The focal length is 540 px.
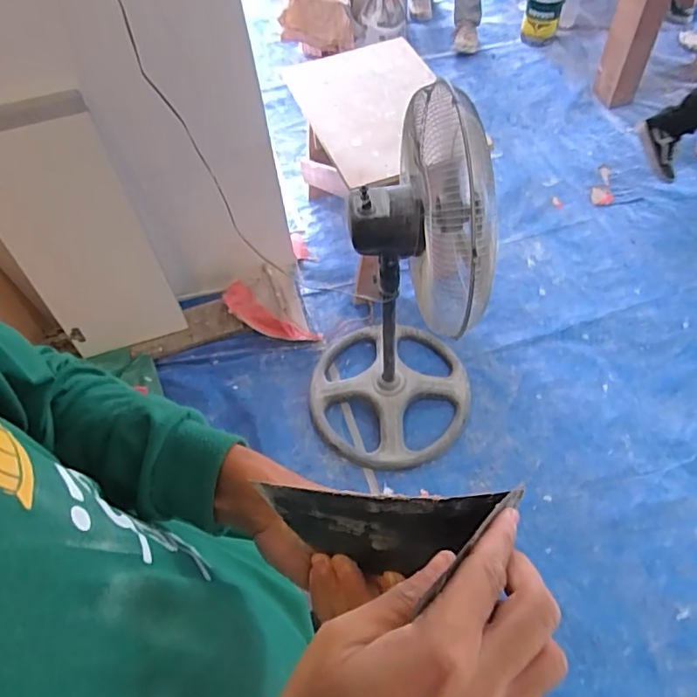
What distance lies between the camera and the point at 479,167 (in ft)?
3.214

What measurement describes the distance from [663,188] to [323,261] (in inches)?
46.14

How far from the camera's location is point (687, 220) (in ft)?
5.748

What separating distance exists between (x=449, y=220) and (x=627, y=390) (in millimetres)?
824

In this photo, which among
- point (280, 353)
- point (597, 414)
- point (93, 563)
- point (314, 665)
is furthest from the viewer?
point (280, 353)

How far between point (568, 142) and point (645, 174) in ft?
0.982

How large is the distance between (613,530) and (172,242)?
141.3 cm

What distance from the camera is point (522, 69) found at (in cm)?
223.1

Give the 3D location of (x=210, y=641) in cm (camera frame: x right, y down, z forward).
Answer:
(-8.1, 17.2, 31.7)

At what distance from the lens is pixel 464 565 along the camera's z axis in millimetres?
241

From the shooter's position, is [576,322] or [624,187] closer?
[576,322]

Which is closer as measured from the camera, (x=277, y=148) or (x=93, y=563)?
(x=93, y=563)

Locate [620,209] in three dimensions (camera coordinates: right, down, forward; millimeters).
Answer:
(913, -468, 1814)

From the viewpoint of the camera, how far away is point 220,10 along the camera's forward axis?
1.040 metres

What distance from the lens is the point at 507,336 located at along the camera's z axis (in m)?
1.634

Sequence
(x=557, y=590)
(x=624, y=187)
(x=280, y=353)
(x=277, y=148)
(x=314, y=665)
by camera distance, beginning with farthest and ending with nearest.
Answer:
(x=277, y=148) > (x=624, y=187) > (x=280, y=353) > (x=557, y=590) > (x=314, y=665)

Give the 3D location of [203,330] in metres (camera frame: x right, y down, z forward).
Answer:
(-0.447, -0.055, 1.671)

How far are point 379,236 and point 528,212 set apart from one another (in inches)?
42.31

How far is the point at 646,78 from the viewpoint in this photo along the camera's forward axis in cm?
204.7

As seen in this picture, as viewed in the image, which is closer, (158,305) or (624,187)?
(158,305)

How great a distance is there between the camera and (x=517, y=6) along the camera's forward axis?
227.2 centimetres

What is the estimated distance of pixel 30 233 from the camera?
131.3cm

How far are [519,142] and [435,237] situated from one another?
48.72 inches
